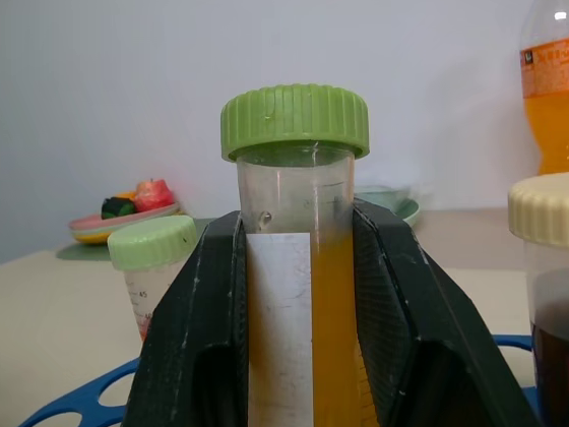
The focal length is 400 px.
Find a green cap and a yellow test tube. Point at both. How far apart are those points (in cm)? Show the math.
Green cap: at (294, 121), depth ≈ 7.7 cm
Yellow test tube: at (327, 285), depth ≈ 8.2 cm
Difference in the image plane ≈ 3.3 cm
Depth difference = 8.2 − 7.7 = 0.5 cm
Distance = √(difference in the image plane² + depth difference²) = √(3.3² + 0.5²) = 3.3 cm
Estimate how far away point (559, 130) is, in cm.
35.1
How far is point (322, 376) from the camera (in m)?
0.081
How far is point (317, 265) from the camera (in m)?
0.081
